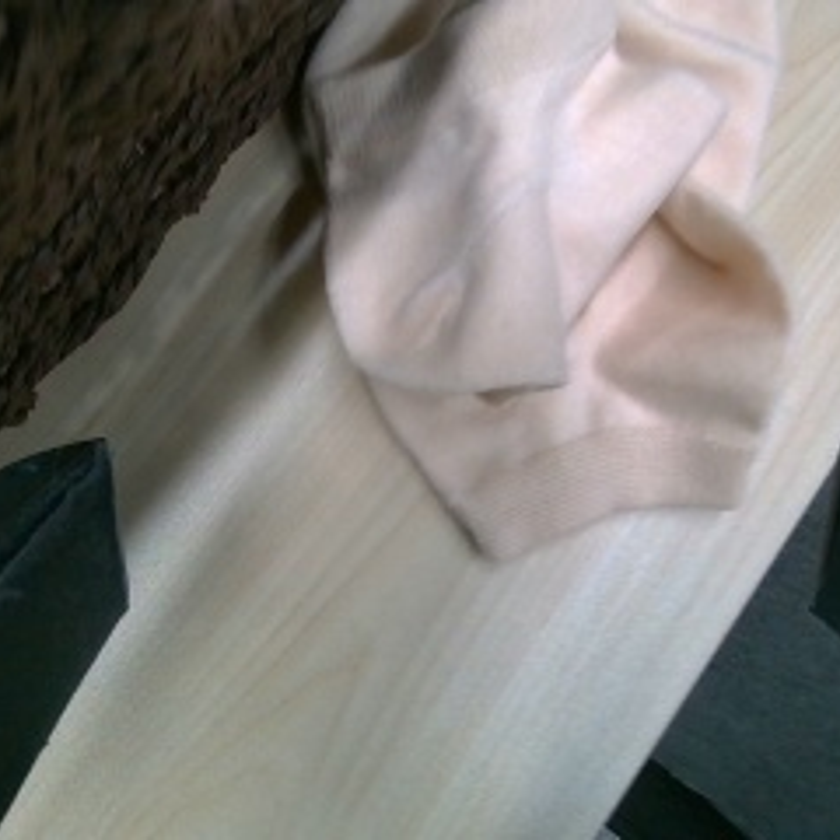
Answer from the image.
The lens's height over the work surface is 0.164 metres.
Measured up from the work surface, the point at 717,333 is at 0.018 metres.
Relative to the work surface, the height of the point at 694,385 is 0.016 metres.
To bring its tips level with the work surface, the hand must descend 0.056 metres.
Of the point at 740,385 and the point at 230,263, the point at 230,263 is lower.
